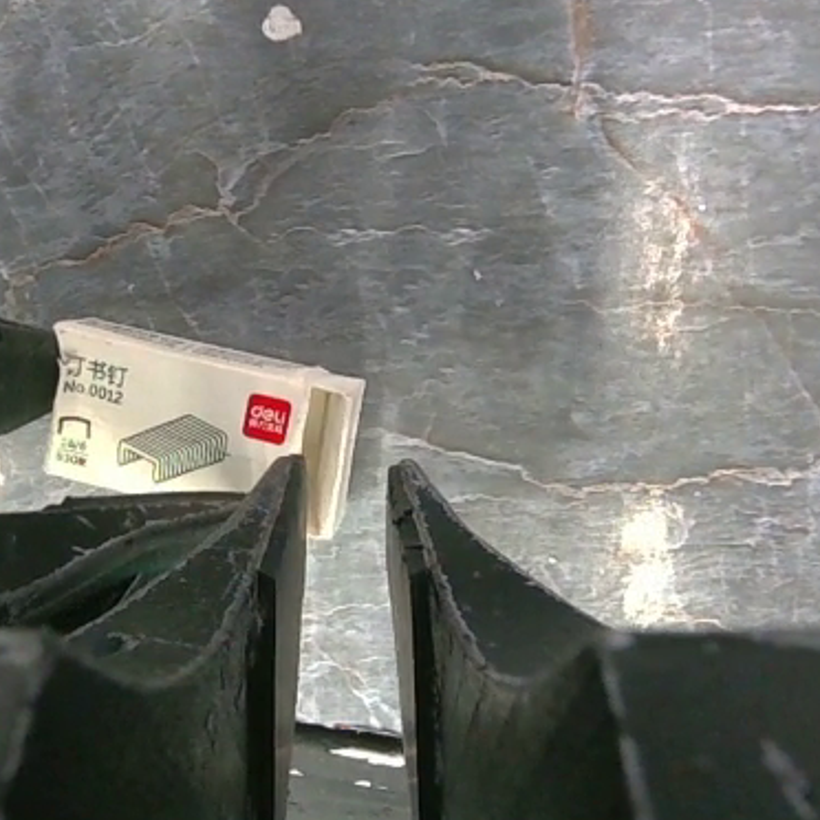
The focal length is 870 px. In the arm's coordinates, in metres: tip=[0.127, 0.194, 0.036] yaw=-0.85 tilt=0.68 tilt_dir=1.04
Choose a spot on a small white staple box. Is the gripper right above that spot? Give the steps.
Small white staple box: pixel (155, 415)
Spot straight below the gripper: (377, 433)
Gap right in the picture: about -0.039 m
Gap up in the picture: about 0.007 m
Picture right, in the arm's axes = (cos(yaw), sin(yaw)) = (cos(-0.85), sin(-0.85)) = (0.660, -0.751)
Picture up, in the arm's axes = (-sin(yaw), cos(yaw)) = (0.751, 0.660)
Move = gap right * picture right + gap up * picture up = -0.039 * (0.660, -0.751) + 0.007 * (0.751, 0.660) = (-0.020, 0.034) m
Goal = tip + move = (0.127, 0.194) + (-0.020, 0.034) = (0.107, 0.228) m
Distance to move = sqrt((-0.020)^2 + 0.034^2) = 0.039 m
Lined up (within 0.02 m)? 0.039 >= 0.02, so no
